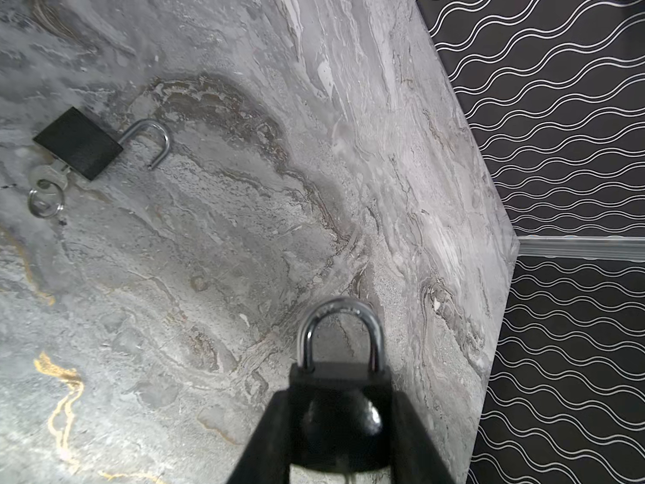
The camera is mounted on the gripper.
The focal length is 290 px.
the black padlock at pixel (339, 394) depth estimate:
0.080 meters
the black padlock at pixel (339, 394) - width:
0.030 meters
